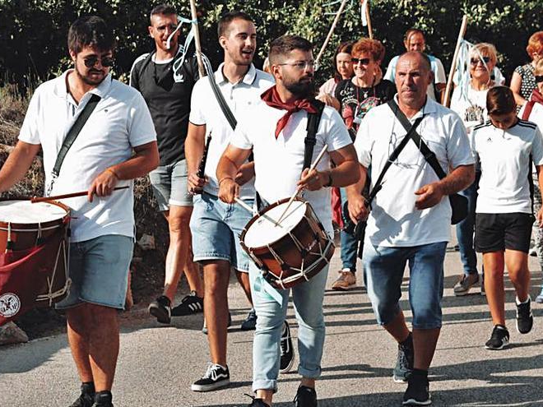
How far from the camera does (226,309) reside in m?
7.25

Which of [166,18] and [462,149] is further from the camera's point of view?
[166,18]

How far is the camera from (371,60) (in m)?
9.54

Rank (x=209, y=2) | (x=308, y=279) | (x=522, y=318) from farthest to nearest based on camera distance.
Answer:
(x=209, y=2), (x=522, y=318), (x=308, y=279)

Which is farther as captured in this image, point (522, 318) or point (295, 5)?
point (295, 5)

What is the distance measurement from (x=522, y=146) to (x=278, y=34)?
21.3 ft

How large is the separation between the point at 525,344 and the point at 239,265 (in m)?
2.16

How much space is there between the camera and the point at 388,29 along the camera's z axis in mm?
15340

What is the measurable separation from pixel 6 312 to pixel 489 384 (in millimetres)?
2902

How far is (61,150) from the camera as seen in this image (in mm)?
6348

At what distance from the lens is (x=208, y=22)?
14.1 meters

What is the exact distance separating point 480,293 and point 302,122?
389cm

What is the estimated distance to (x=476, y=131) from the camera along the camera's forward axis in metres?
8.63

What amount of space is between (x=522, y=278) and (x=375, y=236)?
1.80 m

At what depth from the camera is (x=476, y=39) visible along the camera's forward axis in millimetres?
16104

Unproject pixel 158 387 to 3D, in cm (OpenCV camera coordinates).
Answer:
(-67, 109, 723)

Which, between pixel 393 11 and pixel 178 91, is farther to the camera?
pixel 393 11

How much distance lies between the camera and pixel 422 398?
264 inches

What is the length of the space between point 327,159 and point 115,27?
7.93 metres

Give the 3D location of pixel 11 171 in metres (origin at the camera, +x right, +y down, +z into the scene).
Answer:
(-1.38, -0.17, 6.47)

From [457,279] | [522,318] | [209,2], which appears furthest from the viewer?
[209,2]

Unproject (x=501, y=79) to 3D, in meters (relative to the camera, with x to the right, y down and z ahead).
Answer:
(2.14, -1.16, 11.31)

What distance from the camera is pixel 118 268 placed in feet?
20.9
